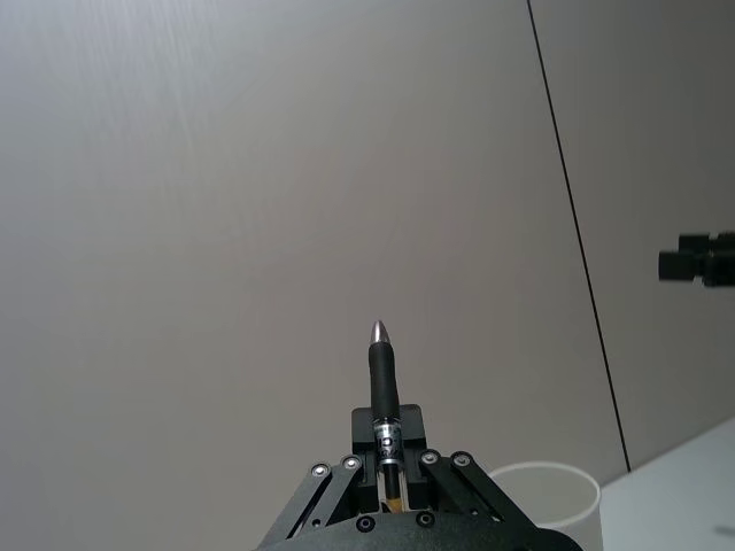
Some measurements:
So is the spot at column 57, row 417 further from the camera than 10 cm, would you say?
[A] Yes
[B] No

A

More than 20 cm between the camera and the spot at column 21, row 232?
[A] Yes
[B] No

A

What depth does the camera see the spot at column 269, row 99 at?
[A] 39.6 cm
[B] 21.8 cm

A

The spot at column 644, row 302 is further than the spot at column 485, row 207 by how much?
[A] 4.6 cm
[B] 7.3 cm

B

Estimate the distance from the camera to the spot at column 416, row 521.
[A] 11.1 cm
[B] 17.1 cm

A

